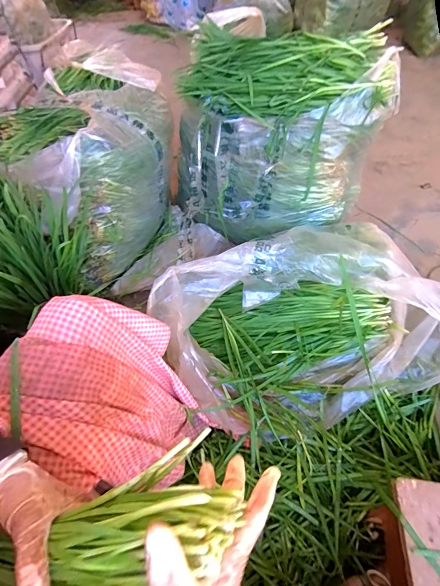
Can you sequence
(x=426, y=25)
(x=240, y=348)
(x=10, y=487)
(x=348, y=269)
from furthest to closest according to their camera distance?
1. (x=426, y=25)
2. (x=240, y=348)
3. (x=348, y=269)
4. (x=10, y=487)

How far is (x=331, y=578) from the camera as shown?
20.42 inches

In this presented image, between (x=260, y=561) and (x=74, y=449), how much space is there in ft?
1.307

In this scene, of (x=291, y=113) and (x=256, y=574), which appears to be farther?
(x=291, y=113)

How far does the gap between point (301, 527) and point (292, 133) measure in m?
0.785

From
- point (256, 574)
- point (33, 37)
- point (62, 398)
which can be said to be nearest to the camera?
point (62, 398)

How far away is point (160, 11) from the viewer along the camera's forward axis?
7.218ft

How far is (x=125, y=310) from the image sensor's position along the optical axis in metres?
0.523

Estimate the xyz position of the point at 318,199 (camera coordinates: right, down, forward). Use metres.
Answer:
(0.250, -0.238, 0.805)

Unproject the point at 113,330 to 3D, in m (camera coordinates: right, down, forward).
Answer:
(-0.161, 0.057, 0.477)

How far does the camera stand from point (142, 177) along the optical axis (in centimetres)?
76.9

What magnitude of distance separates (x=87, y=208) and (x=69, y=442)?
0.506 meters

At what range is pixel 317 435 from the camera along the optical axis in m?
0.639

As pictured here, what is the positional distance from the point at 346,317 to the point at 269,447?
314 millimetres

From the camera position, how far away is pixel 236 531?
23.9cm

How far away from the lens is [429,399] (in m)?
0.606

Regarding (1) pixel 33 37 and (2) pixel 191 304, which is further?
(1) pixel 33 37

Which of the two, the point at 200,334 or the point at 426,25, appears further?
the point at 426,25

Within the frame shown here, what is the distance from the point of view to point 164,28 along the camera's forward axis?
7.026ft

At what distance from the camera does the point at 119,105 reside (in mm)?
758

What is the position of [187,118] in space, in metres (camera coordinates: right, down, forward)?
(-0.083, -0.438, 0.794)

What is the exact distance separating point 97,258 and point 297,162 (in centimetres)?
54.3

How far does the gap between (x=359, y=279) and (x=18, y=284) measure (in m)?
0.646
